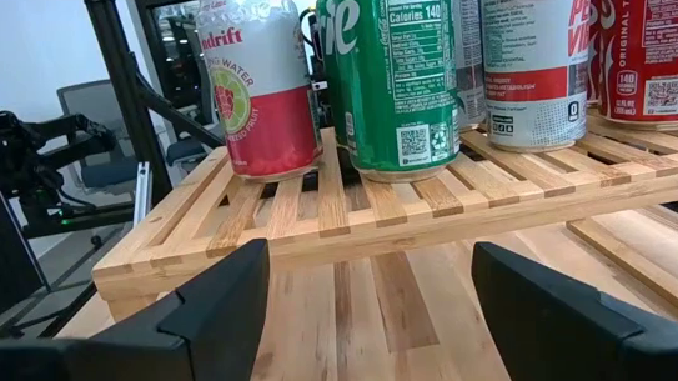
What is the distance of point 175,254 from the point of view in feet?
0.637

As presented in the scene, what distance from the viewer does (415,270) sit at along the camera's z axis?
1.485 ft

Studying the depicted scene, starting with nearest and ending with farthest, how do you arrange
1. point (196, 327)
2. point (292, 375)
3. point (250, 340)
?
1. point (196, 327)
2. point (250, 340)
3. point (292, 375)

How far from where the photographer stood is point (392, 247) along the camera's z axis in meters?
0.196

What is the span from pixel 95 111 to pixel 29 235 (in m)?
2.706

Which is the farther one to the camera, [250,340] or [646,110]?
[646,110]

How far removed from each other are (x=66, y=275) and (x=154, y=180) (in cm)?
253.1

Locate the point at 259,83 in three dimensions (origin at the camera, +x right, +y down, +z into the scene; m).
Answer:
(-0.049, -0.066, 0.246)

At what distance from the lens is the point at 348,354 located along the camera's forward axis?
0.351 m

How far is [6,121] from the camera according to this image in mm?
744

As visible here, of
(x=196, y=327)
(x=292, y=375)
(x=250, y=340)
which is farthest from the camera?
(x=292, y=375)

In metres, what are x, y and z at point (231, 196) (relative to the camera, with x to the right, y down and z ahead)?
(-0.071, 0.004, 0.267)

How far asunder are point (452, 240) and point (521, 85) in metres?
0.102

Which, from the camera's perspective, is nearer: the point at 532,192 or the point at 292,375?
the point at 532,192

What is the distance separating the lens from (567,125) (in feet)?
0.753

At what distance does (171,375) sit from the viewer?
5.5 cm

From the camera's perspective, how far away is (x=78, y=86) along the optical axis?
117.50 inches

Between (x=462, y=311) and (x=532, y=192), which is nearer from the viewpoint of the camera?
(x=532, y=192)

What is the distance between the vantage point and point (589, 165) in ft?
0.685

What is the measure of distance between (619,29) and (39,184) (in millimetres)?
919

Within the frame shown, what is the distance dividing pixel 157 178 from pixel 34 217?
0.267 m

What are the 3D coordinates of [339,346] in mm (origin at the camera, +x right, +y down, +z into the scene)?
(0, 140, 363)

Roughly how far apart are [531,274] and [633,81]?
8.48 inches
